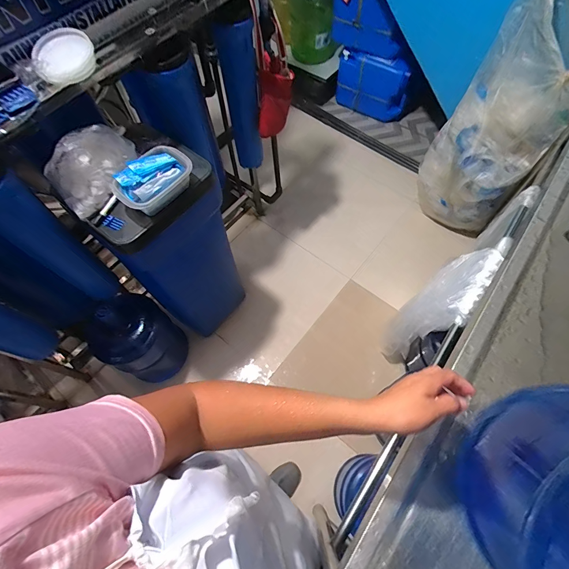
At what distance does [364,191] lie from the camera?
1.79 m

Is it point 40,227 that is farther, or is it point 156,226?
point 40,227

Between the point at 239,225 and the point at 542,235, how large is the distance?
4.576 ft

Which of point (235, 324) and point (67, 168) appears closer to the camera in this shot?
point (67, 168)

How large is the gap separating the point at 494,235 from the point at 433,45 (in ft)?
3.81

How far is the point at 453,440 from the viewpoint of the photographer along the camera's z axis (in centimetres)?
49.9

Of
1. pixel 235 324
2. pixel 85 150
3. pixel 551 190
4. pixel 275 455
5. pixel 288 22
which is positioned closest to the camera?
pixel 551 190

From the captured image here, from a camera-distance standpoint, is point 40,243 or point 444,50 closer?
point 40,243

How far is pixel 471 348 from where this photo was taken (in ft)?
1.82

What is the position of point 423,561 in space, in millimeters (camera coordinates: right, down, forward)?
(182, 363, 439)

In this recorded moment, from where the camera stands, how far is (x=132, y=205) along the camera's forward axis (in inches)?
29.76

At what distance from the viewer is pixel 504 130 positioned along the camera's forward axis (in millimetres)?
1200

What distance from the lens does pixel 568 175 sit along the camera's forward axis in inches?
27.88

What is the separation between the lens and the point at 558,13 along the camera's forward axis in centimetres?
107.4

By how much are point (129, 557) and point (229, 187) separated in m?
1.75

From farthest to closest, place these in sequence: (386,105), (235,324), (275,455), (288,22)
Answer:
(288,22) → (386,105) → (235,324) → (275,455)

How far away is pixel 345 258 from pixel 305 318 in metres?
0.37

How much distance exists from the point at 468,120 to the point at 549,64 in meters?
0.28

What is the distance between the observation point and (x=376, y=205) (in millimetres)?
1764

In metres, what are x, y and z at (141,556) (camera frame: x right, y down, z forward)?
(-0.087, 0.165, 0.204)

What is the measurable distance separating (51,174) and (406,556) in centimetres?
104.6

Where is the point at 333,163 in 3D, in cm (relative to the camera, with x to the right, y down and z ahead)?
(27.1, -67.2, 186.6)

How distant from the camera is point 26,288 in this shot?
111.7cm
